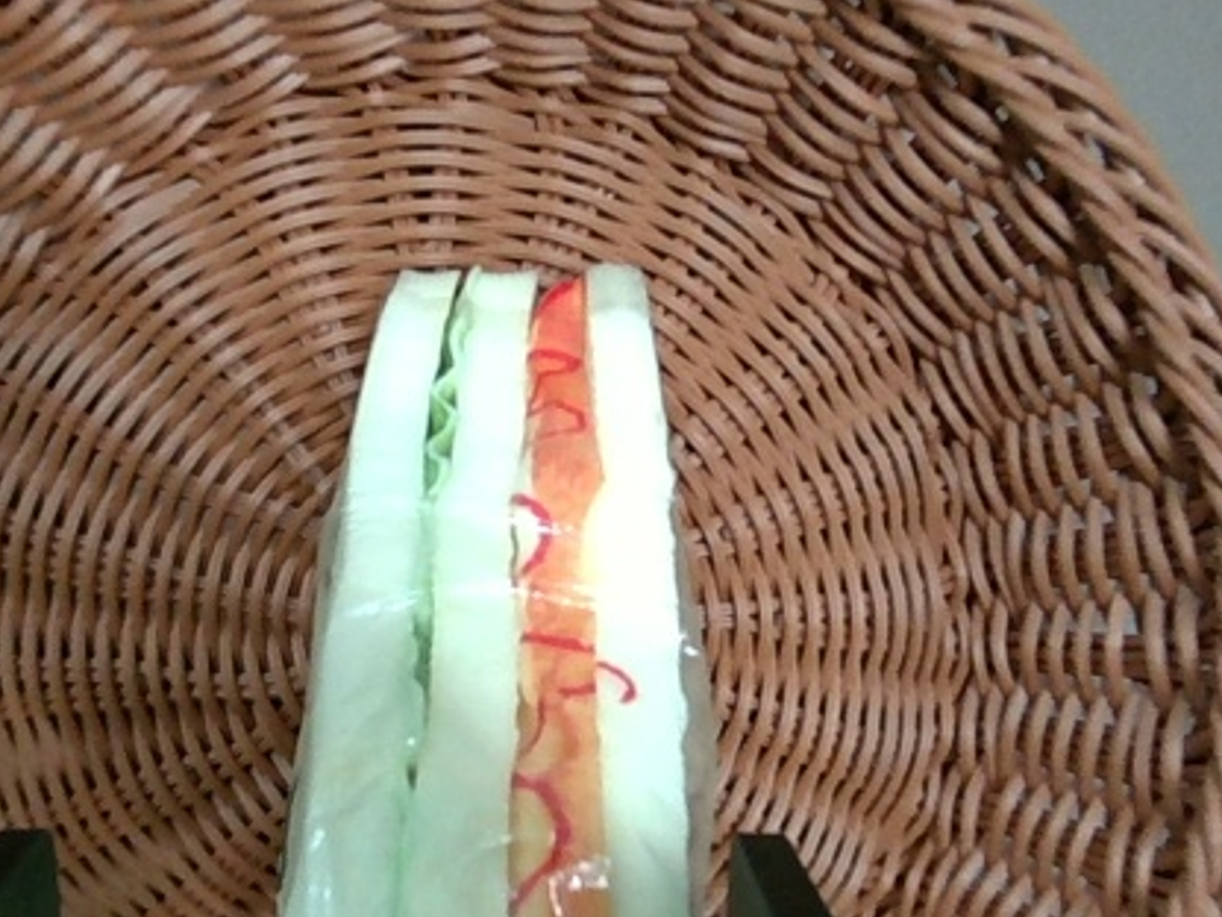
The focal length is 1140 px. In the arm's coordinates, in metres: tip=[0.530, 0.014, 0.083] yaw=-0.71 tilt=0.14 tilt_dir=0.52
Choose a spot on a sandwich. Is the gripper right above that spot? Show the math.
Sandwich: pixel (509, 736)
Going straight down, the gripper lands at: (402, 850)
Offset right in the picture ≈ 0.014 m
Offset up in the picture ≈ 0.022 m
Picture right, in the arm's axes = (cos(yaw), sin(yaw)) = (cos(-0.71), sin(-0.71)) = (0.758, -0.652)
Picture up, in the arm's axes = (-sin(yaw), cos(yaw)) = (0.652, 0.758)
Move = offset right · picture right + offset up · picture up = 0.014 · (0.758, -0.652) + 0.022 · (0.652, 0.758) = (0.025, 0.008) m
New position = tip + move = (0.530, 0.014) + (0.025, 0.008) = (0.555, 0.022) m
Distance to move = √(0.025² + 0.008²) = 0.026 m
Lined up (within 0.02 m)? 0.026 ≥ 0.02, so no
